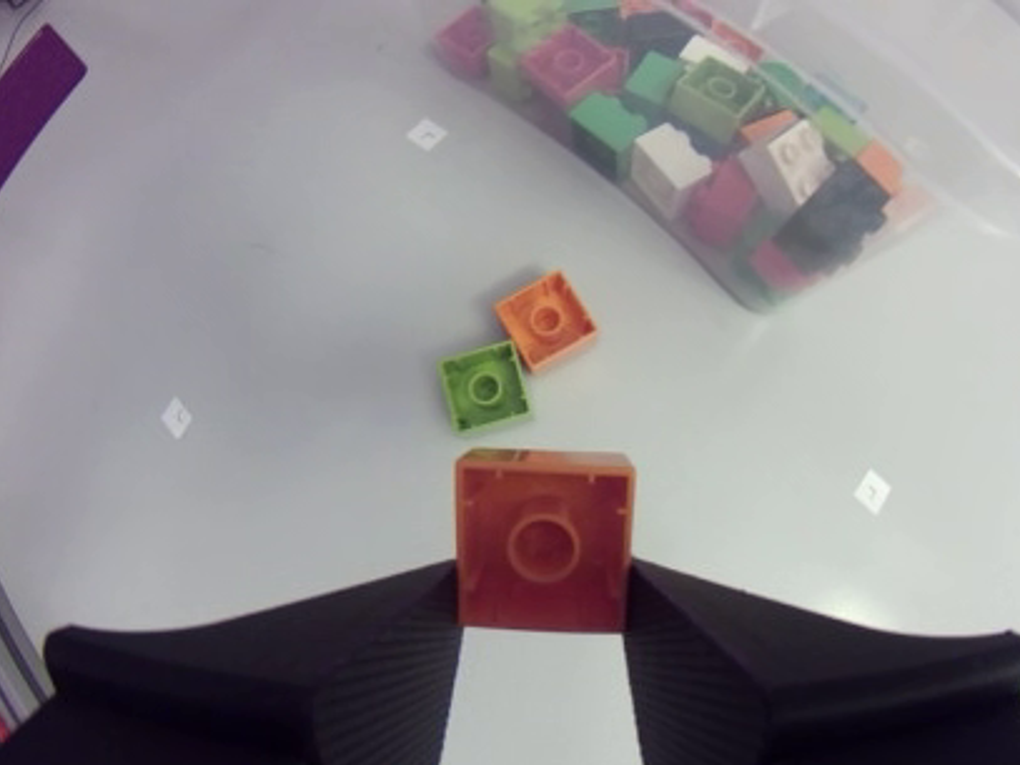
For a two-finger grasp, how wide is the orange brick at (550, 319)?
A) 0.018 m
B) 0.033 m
B
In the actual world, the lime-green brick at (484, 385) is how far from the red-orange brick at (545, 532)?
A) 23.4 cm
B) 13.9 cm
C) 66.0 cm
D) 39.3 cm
B
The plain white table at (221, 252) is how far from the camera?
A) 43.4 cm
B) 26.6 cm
B
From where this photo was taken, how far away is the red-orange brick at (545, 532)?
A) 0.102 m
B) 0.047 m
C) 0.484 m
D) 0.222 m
A
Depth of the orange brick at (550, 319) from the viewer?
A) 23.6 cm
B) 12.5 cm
A
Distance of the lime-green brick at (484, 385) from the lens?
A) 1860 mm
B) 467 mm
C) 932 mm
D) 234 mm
D
